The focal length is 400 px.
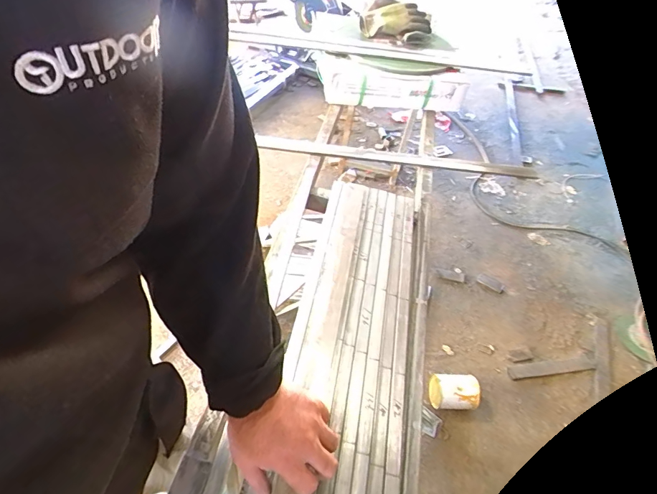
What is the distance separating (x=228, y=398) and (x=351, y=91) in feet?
2.926

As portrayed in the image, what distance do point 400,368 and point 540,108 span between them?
2119mm

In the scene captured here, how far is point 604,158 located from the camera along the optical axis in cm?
230.7

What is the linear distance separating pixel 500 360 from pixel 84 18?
1.548 m

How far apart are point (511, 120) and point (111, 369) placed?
222.3cm

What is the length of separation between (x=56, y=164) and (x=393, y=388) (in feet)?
1.787

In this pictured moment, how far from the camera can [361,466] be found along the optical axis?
1.712ft

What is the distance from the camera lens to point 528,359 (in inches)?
57.76

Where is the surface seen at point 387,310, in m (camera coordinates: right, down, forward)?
(0.101, 0.108, 0.686)

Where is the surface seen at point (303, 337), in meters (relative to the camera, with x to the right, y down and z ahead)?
(-0.040, 0.142, 0.638)

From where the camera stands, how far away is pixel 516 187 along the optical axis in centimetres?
194.6

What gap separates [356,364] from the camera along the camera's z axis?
61.1 cm

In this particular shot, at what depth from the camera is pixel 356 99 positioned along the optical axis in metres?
1.104

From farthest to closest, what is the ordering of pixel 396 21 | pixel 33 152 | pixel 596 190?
pixel 596 190 → pixel 396 21 → pixel 33 152

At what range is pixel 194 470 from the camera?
1.638 feet

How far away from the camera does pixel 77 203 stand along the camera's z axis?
0.166 metres

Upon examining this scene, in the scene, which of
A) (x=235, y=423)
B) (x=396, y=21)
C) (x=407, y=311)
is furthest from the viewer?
(x=396, y=21)

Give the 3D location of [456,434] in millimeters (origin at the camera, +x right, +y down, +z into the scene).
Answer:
(398, 580, 1254)

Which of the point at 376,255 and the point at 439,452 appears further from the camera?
the point at 439,452

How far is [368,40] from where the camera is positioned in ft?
3.922

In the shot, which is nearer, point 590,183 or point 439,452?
point 439,452

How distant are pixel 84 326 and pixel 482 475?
1.279 metres
